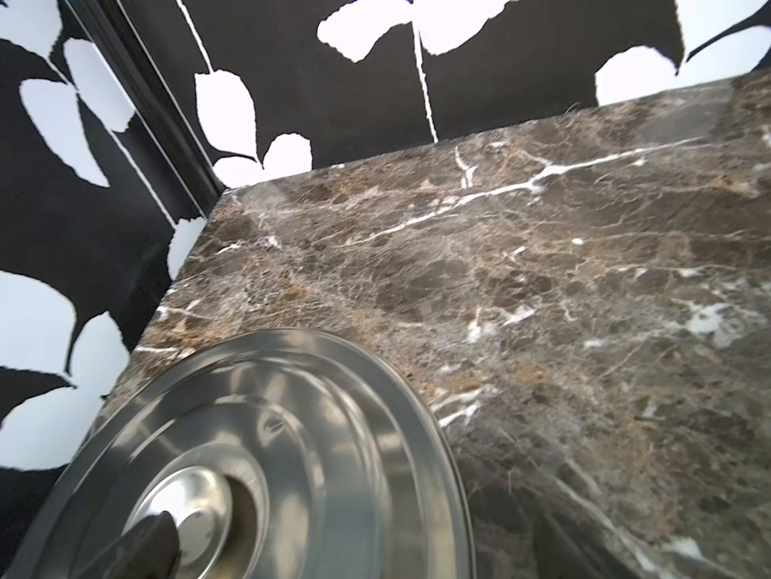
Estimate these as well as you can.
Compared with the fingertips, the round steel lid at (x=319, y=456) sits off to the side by 1.9 centimeters left.
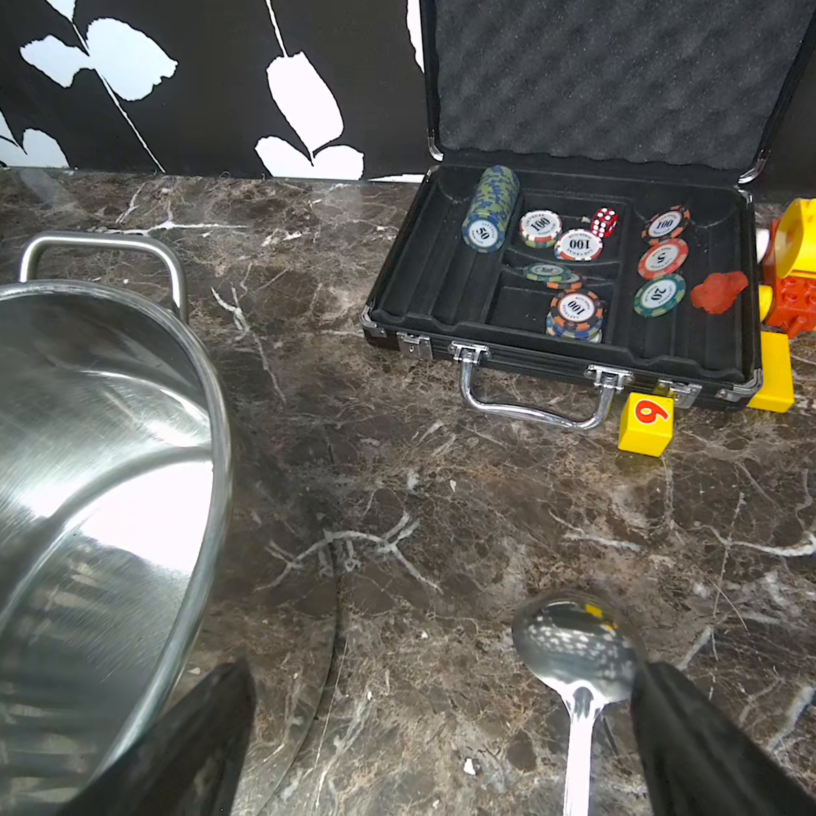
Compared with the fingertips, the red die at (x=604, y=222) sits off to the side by 14.2 centimeters right.
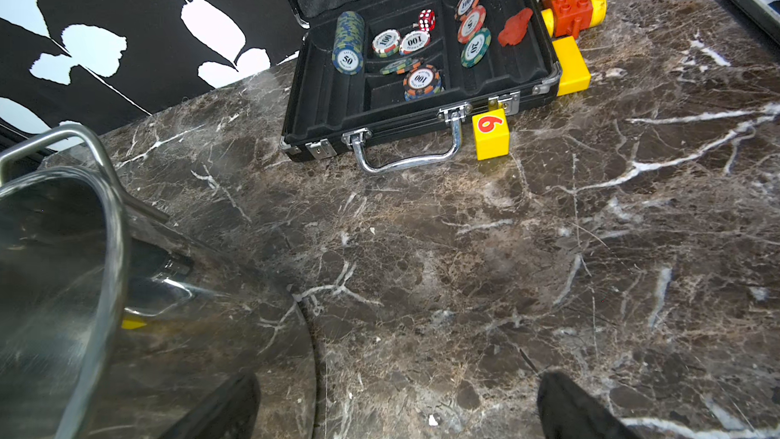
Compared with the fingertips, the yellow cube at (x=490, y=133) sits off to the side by 7.9 centimeters right.
